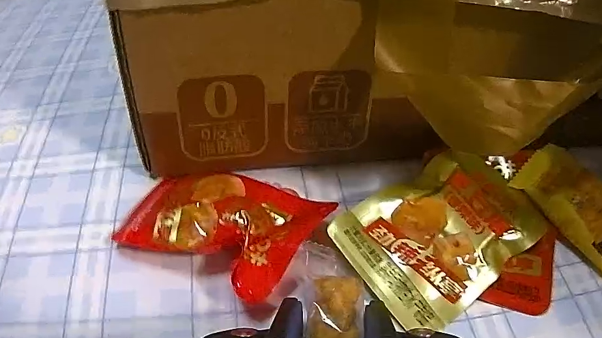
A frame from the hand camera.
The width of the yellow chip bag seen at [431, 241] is 5.7 cm.
